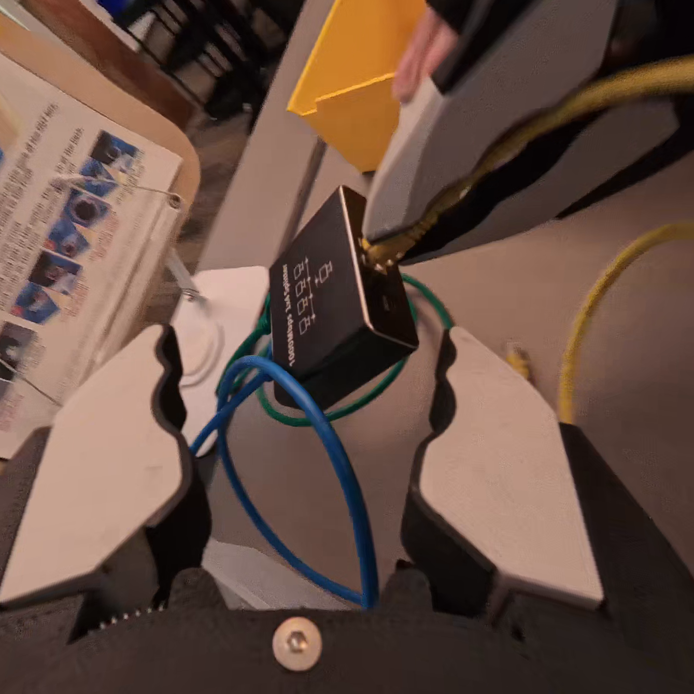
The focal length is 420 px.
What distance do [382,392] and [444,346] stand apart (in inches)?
8.54

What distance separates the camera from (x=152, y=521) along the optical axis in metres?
0.064

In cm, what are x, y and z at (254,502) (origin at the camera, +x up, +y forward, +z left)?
(-13.8, 35.9, 8.4)

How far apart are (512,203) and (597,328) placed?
15.7 cm

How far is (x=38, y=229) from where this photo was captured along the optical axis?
30.5cm

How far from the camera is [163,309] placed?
2083 millimetres

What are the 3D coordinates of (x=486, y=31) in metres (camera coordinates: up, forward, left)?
(0.077, 0.107, -0.033)

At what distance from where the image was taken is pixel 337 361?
6.36 inches

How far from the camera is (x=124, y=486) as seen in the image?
0.230 feet

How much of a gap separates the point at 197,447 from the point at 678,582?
0.200 metres

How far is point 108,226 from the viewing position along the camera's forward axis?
0.329 m

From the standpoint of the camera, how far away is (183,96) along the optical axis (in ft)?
9.032

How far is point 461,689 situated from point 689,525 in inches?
8.91

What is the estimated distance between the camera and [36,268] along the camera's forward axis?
0.992 ft

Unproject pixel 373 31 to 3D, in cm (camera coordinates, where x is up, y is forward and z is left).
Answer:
(31.9, 43.4, -2.3)

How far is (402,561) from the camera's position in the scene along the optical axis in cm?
26.7
